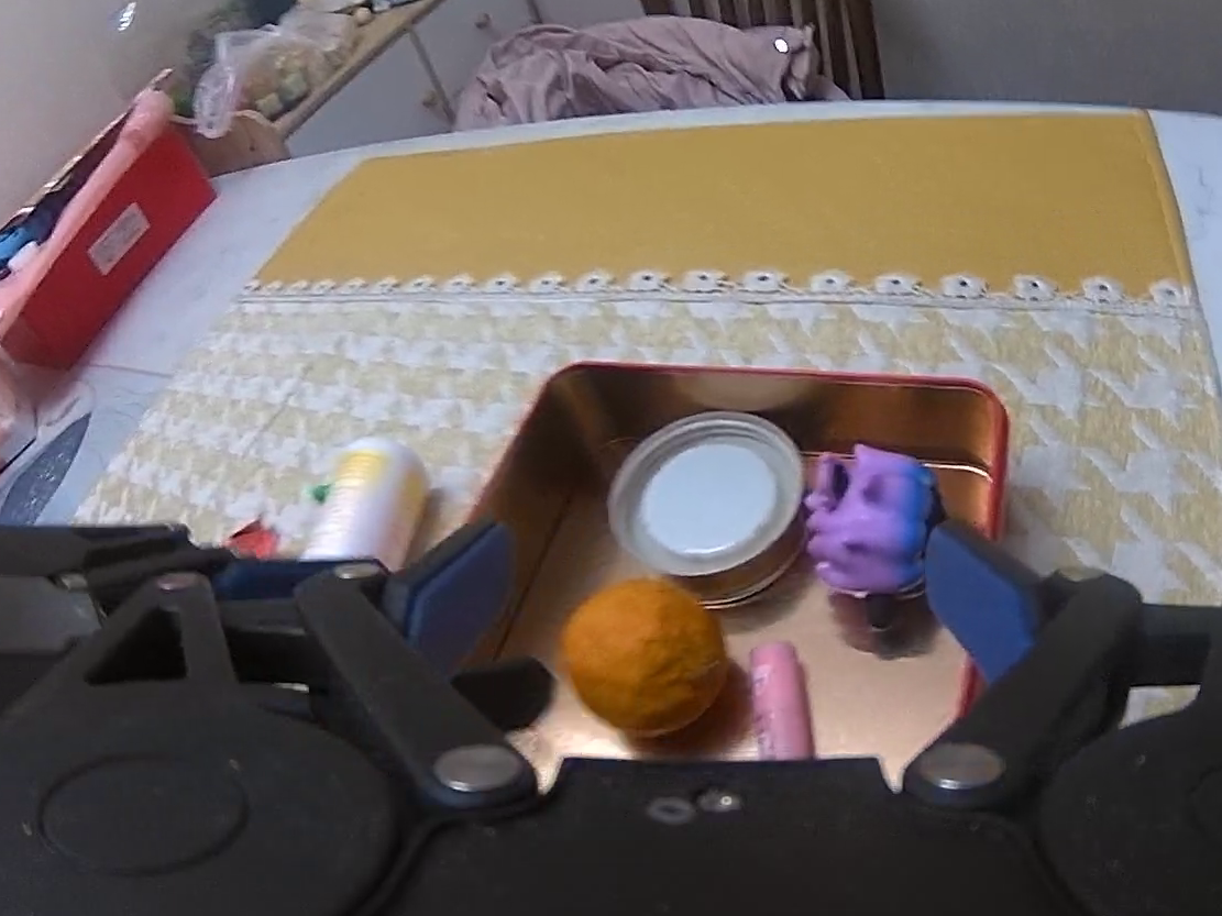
Against the red box located at x=163, y=194, is the lid located at x=706, y=492 farther from or nearer to the camera? Reply farther or closer. closer
Is the red box located at x=163, y=194 to the right of the tray located at x=883, y=695 or to the left of it, in the image? left
Answer farther or closer: relative to the camera, which way must the pink tube located at x=780, y=685 move to reach the red box located at x=163, y=194? farther
Consider the red box located at x=163, y=194. Is the pink tube located at x=780, y=685 to its right or its left in the image? right
Is the lid located at x=706, y=492 too wide to fit in a gripper that opens to 18 centimetres? No.
Regarding the picture, is the tray located at x=883, y=695 down or up from the lid located at x=706, y=492? down
Up or down in the image: which way must the pink tube located at x=780, y=685 move to reach the red box located at x=163, y=194? up
Which horizontal direction does the red box located at x=163, y=194 take toward the lid located at x=706, y=492 in this image, right or left? right
